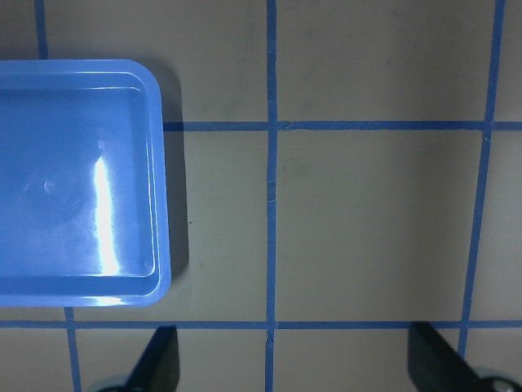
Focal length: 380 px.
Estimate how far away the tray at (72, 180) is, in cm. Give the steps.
Actual size ~ 26.7 cm
Opposite edges: (85, 60), (85, 306)
Apparent size = 306 - 60 = 246 px
Depth = focal length * actual size / apparent size = 380 * 26.7 / 246 = 41.2 cm
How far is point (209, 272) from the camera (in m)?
0.453
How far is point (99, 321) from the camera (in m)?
0.467
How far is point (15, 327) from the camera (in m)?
0.469
